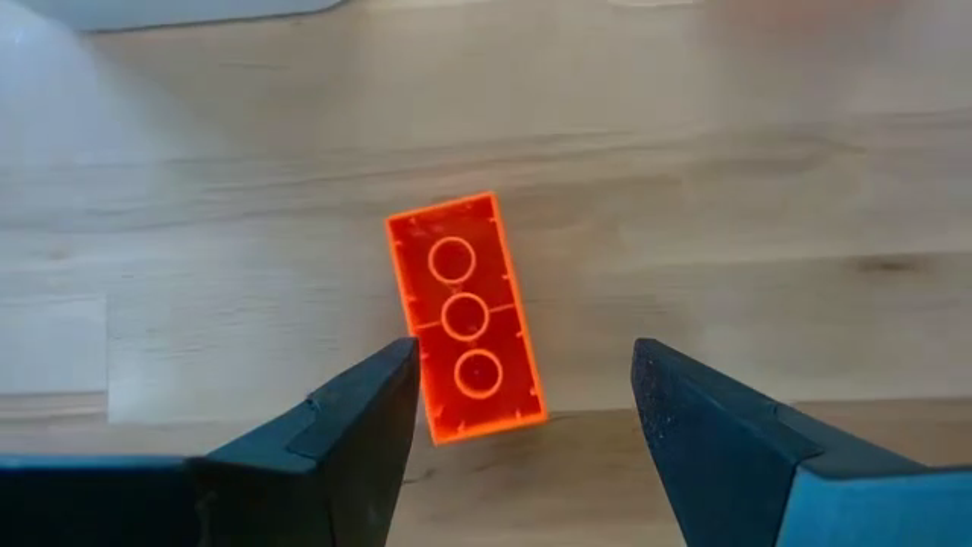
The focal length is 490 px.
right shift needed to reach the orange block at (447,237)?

No

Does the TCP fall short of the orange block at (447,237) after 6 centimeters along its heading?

No

